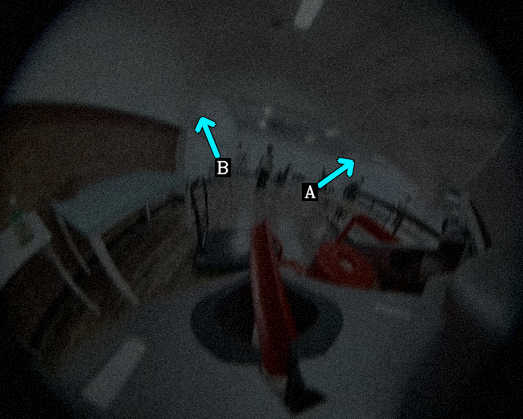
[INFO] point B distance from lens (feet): 6.2
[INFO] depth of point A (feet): 20.4
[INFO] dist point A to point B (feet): 26.2
